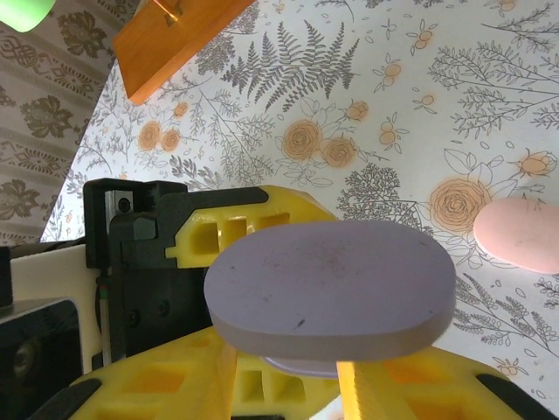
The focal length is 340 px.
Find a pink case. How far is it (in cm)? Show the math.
Position in the image: (521, 229)
Endpoints: (516, 198), (516, 265)
Size in pixels = 265 − 198 = 67 px
Physical size ≈ 4.2 cm
Depth = focal length × physical size ÷ size in pixels = 340 × 4.2 ÷ 67 = 21.3 cm
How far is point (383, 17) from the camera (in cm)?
30.6
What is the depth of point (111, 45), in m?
0.567
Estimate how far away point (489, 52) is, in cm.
25.8
